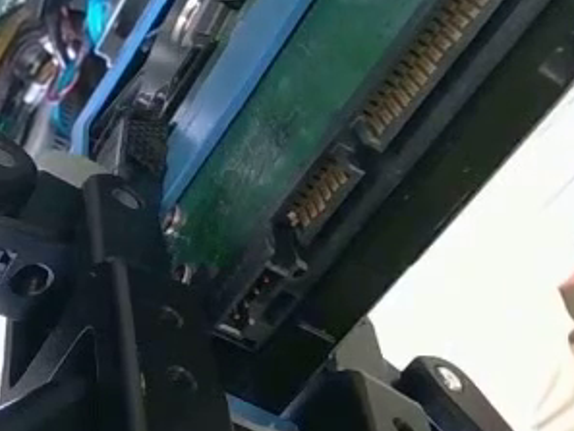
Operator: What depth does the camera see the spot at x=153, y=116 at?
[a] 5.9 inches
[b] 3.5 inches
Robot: a
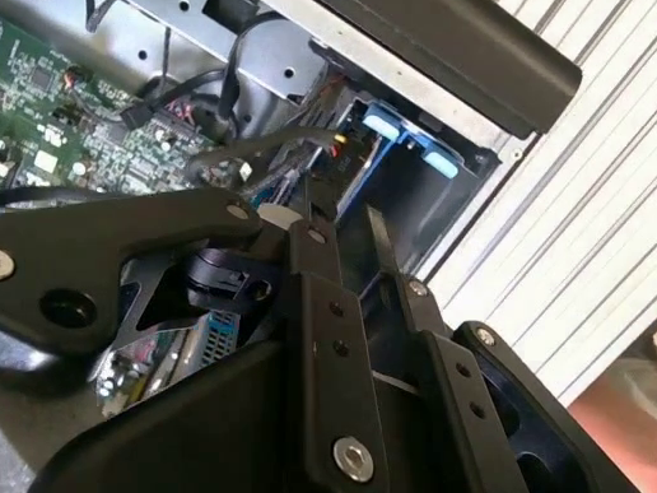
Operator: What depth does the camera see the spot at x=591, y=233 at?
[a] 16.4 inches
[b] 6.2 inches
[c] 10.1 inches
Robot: a
